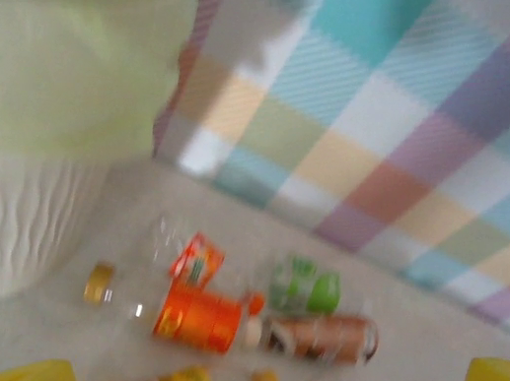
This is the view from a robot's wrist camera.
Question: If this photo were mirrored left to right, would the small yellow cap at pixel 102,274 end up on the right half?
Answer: Yes

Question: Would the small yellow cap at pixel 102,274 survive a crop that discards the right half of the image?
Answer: Yes

